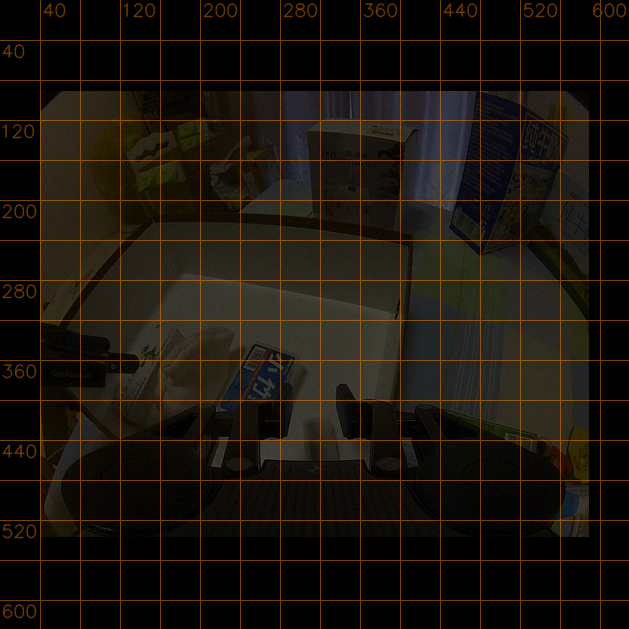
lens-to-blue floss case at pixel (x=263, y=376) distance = 9.1 inches
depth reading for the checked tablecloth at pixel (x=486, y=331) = 10.9 inches
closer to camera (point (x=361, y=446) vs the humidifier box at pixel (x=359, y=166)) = point (x=361, y=446)
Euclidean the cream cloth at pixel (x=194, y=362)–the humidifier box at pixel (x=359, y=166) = 11.6 inches
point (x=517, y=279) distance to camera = 12.9 inches
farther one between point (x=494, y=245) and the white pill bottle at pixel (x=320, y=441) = point (x=494, y=245)
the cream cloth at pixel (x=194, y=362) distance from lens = 8.3 inches
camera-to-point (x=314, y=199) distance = 13.9 inches
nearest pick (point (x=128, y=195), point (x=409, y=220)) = point (x=409, y=220)
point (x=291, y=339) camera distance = 11.3 inches
